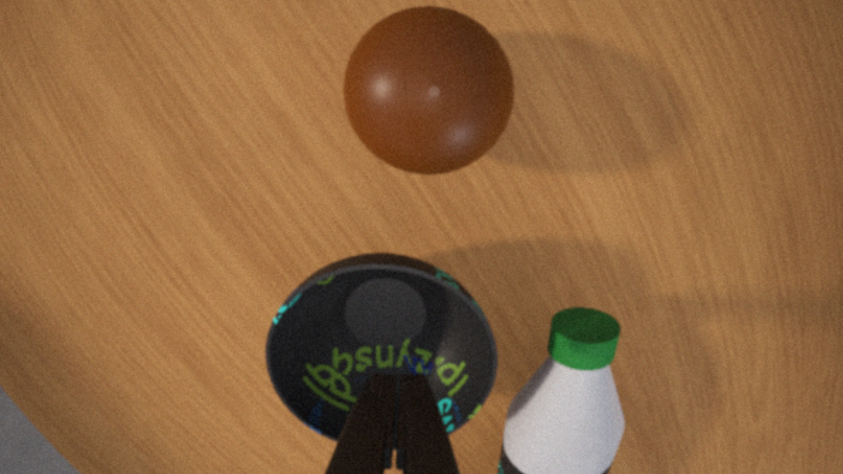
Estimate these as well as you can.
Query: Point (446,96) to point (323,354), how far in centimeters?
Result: 13 centimeters
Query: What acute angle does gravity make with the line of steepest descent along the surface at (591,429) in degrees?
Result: 64°
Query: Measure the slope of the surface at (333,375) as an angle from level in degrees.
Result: 55°
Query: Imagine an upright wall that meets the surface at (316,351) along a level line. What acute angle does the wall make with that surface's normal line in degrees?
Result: 54°
